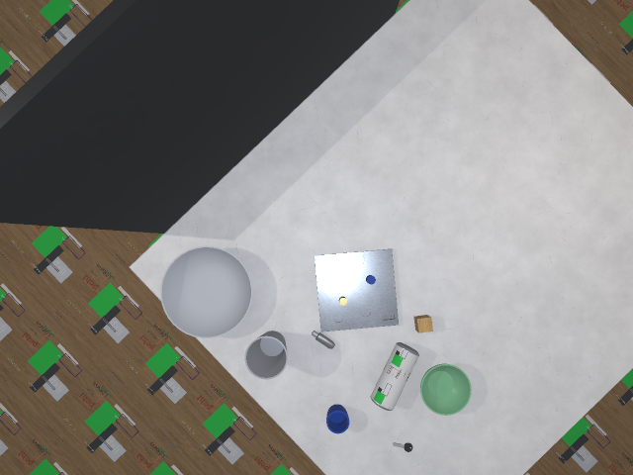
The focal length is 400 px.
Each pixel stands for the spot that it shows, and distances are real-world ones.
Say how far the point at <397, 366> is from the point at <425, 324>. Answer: 4.2 inches
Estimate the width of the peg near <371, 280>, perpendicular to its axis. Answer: 0.7 inches
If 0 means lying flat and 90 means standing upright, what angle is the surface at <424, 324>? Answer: 1°
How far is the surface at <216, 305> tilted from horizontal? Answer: 2°
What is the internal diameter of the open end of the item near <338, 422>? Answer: 1.7 inches
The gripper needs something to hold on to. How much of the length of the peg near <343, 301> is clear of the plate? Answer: 0.8 inches
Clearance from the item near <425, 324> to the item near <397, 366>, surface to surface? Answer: 1.5 inches
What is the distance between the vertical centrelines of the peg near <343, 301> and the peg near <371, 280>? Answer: 2.9 inches
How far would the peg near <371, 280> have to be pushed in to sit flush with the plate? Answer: 0.6 inches
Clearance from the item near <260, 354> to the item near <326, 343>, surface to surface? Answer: 2.3 inches
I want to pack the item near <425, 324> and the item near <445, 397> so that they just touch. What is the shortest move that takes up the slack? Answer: 2.7 inches
